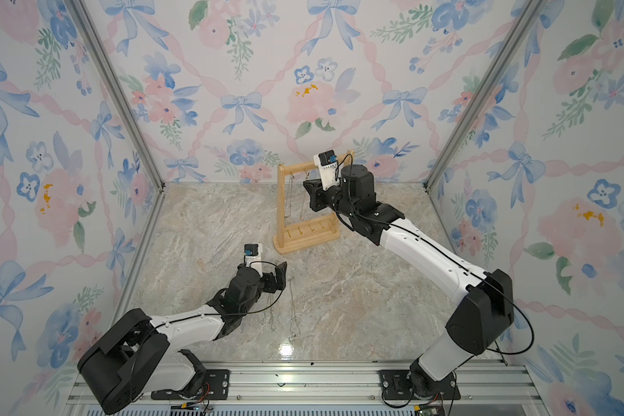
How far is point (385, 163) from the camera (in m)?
1.194
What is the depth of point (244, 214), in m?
1.131
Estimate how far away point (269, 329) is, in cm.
85.4
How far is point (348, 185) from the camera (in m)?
0.610
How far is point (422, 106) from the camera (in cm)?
99.0
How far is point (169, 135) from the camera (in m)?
1.083
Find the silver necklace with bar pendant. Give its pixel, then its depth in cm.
(291, 175), 77.9 cm
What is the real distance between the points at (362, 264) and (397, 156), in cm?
49.0
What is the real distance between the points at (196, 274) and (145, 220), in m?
0.387
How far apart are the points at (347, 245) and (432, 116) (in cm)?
55.8
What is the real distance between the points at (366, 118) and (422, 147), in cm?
28.3
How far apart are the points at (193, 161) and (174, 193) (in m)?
0.163
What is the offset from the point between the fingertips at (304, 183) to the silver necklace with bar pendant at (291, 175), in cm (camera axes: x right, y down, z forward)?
-3.6, -1.9, -2.0
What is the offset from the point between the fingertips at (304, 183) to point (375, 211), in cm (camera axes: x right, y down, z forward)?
13.4, 8.1, -19.3
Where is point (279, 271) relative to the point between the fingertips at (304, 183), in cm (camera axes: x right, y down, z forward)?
-7.0, 24.4, -2.9
